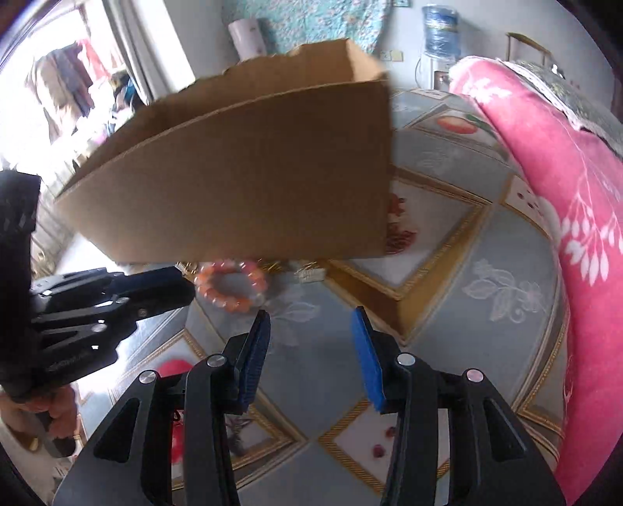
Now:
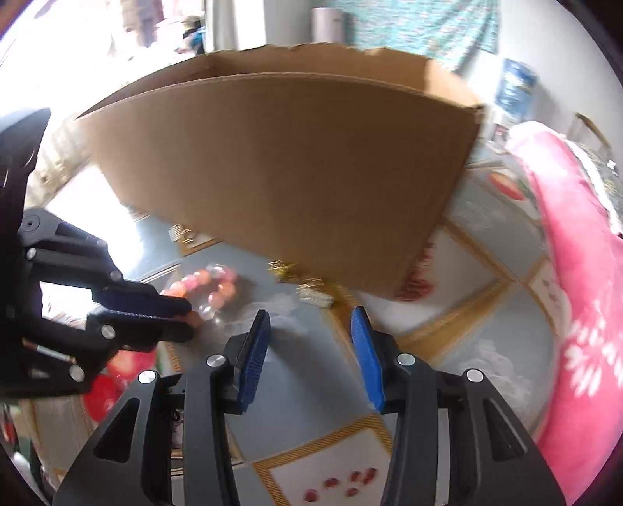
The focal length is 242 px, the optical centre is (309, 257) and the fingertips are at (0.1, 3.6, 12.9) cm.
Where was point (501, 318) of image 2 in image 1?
[488, 239]
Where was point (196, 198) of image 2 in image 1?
[187, 232]
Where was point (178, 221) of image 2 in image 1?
[177, 259]
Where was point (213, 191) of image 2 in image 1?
[200, 220]
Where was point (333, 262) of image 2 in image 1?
[320, 244]
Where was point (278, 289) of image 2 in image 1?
[282, 280]
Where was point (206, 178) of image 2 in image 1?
[192, 210]
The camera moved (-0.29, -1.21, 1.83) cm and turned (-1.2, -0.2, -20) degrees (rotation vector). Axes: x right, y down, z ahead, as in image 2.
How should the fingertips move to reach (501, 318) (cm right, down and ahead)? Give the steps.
Same point in image 1: (488, 239)
Lens distortion: too large to triangulate
Estimated depth ≈ 12.3 cm
Right of the camera ≈ 13.3 cm
Down from the camera ≈ 4.3 cm
From the fingertips = (right, down, depth) − fingertips = (13.3, 4.3, 12.3) − (0.1, 3.6, 12.9) = (13.2, 0.7, -0.6) cm
Between the fingers? no
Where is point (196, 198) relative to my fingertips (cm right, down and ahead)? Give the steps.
Same point in image 1: (187, 232)
Lens distortion: too large to triangulate
Estimated depth ≈ 13.8 cm
Right of the camera ≈ -7.1 cm
Down from the camera ≈ -3.7 cm
From the fingertips = (right, down, depth) − fingertips = (-7.1, -3.7, 13.8) − (0.1, 3.6, 12.9) = (-7.2, -7.3, 0.9) cm
Between the fingers? no
